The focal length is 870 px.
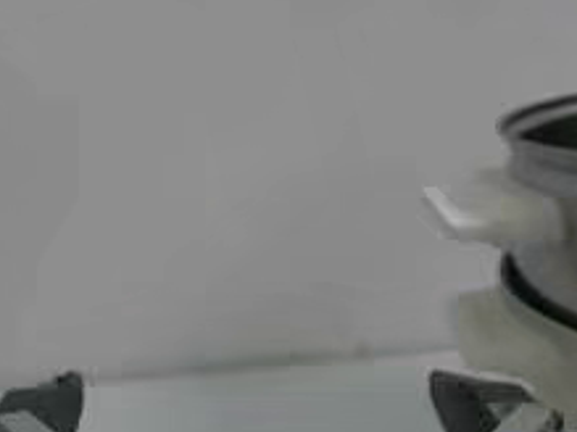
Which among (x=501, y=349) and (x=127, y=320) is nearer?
(x=501, y=349)

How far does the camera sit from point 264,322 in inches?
28.73

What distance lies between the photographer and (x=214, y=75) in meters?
0.69

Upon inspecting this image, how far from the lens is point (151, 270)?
718 millimetres

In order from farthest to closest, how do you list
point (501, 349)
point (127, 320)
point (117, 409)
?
point (127, 320), point (117, 409), point (501, 349)

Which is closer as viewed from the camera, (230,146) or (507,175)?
(507,175)

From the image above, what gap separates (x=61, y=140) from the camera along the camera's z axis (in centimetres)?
69.4

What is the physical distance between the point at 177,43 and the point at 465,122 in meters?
0.24

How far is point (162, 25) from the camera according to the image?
26.63 inches

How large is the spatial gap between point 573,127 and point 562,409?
0.16 m

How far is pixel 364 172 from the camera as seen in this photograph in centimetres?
70.4

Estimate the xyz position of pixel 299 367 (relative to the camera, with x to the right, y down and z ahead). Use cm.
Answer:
(0.7, 12.4, 72.3)

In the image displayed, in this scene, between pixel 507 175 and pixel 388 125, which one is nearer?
pixel 507 175

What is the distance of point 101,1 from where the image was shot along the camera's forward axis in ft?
2.20

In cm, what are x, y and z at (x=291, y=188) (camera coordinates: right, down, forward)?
(0.0, -2.3, 70.6)

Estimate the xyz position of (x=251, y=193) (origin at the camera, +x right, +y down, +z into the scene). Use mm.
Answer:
(-32, -19, 706)

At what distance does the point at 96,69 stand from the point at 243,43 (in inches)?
4.74

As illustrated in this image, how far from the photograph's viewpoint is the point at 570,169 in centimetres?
34.4

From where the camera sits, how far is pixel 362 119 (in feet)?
2.28

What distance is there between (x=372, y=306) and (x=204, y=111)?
212mm

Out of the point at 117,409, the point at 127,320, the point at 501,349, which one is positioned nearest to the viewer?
the point at 501,349

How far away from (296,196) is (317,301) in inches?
3.57

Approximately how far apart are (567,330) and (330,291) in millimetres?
375
